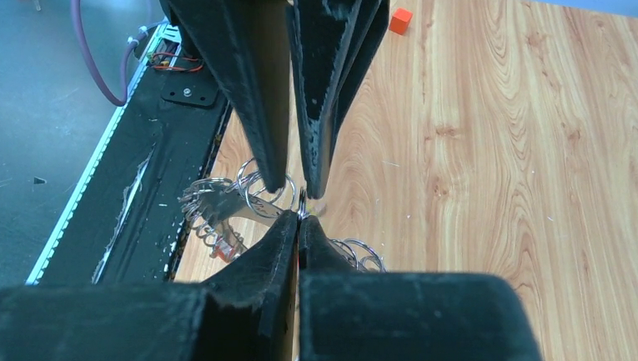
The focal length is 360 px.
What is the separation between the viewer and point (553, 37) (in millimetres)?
586

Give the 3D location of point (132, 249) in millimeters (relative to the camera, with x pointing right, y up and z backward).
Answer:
(-196, -72, -371)

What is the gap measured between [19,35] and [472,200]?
64.8 centimetres

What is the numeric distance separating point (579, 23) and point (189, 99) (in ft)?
2.135

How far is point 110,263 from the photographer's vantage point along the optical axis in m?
0.362

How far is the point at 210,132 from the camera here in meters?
0.444

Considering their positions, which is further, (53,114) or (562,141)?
(562,141)

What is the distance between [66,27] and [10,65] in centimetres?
9.0

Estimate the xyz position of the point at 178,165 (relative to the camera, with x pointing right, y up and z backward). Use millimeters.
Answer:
(-166, 18, -419)

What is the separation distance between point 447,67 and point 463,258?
0.953 feet

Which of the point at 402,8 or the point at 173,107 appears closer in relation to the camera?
the point at 173,107

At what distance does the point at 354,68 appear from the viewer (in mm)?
136

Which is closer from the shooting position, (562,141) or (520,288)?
(520,288)

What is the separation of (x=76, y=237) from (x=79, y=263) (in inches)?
1.15

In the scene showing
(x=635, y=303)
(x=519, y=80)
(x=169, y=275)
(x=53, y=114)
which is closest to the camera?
(x=169, y=275)

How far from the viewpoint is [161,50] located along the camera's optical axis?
0.496 metres

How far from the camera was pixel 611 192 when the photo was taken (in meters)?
0.455

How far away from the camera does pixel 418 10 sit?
1.936 ft

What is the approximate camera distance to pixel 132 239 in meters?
0.375

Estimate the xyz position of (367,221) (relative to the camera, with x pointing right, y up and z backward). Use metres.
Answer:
(0.055, -0.046, -0.409)

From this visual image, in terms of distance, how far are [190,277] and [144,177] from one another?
0.131m

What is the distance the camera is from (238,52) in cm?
9.8

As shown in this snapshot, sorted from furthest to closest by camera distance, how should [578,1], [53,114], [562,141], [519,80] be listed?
[578,1]
[519,80]
[562,141]
[53,114]
